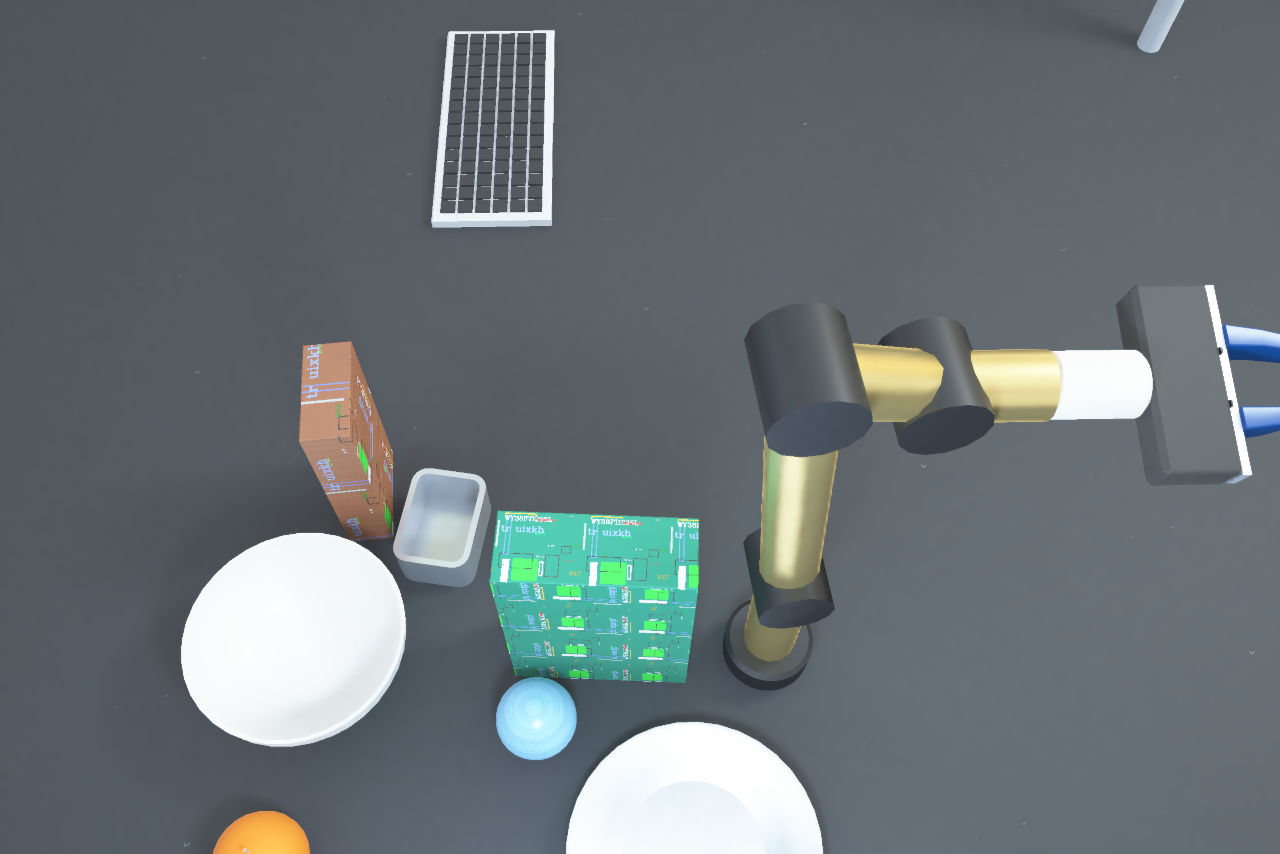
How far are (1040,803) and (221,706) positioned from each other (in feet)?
2.238

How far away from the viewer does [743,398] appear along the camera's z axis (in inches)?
44.50

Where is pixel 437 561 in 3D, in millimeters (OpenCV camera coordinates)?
(-178, 118, 990)

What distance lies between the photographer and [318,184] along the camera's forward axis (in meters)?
1.269

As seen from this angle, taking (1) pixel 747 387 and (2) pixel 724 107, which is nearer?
(1) pixel 747 387

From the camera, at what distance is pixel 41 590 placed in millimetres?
1021

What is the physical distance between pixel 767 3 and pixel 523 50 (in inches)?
12.64

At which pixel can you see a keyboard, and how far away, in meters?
(496, 130), 1.294 meters

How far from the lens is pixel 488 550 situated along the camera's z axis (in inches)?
41.13

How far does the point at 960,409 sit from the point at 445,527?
1.821 ft

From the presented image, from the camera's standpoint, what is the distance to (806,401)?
1.878 feet

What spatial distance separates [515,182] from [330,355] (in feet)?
1.333

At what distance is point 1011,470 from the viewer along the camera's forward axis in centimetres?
109.1

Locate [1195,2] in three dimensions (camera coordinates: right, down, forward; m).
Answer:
(0.707, -0.541, 1.434)

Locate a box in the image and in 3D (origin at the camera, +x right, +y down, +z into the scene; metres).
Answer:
[346, 440], at (-0.232, 0.011, 0.891)

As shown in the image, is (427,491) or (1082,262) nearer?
(427,491)

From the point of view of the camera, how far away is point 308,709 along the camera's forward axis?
37.89 inches

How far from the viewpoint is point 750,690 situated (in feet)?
3.215

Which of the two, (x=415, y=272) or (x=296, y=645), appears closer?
(x=296, y=645)
